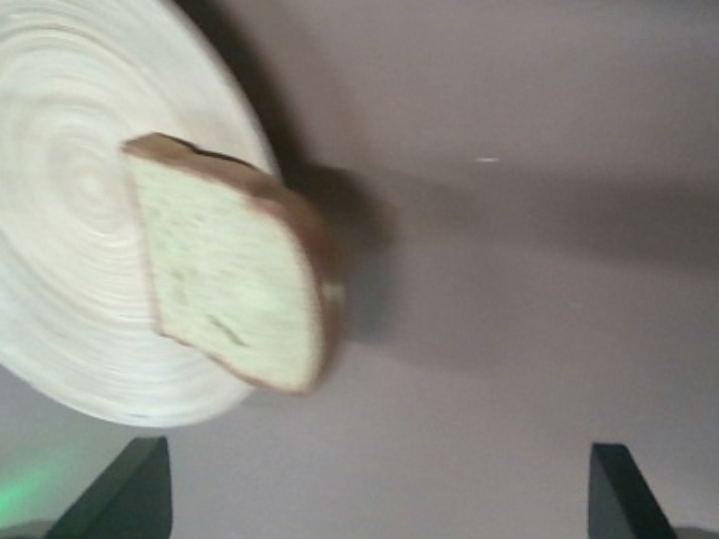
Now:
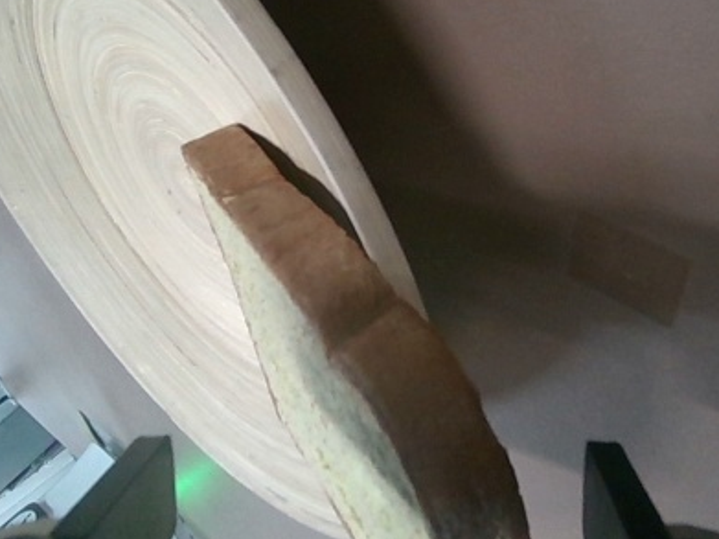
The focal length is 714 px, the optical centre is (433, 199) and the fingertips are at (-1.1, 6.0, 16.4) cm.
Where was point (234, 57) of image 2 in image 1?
[171, 87]
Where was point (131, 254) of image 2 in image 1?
[11, 254]
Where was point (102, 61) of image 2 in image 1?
[35, 100]
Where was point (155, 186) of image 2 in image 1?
[53, 192]
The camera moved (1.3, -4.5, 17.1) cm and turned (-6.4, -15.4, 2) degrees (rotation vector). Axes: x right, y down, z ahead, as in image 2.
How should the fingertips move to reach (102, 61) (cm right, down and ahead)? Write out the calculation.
Same point in image 1: (35, 100)
Lens distortion: small
Corrected for the turn = (35, 100) rotated by (6.4, 15.4, -2) degrees = (249, 41)
Shift in x = 249 - 102 = 147 px
Pixels from centre = 249 - 433 = -184 px
Depth = (focal length × move right - pixels from centre × move ahead) / shift = (714 × 1.3 - (-184) × 17.1) / 147 = (928.2 - (-3146.4)) / 147 = 4074.6 / 147 = 27.7 cm
Right of the camera = (x - centre x) × depth / focal length = (102 - 433) × 27.7 / 714 = -12.8 cm
Down from the camera = (y - centre y) × depth / focal length = (61 - 199) × 27.7 / 714 = -5.4 cm
From the fingertips = (right, down, depth) - fingertips = (-12.8, -5.4, 27.7) - (-1.1, 6.0, 16.4) = (-11.7, -11.4, 11.3) cm
Between the fingers? no
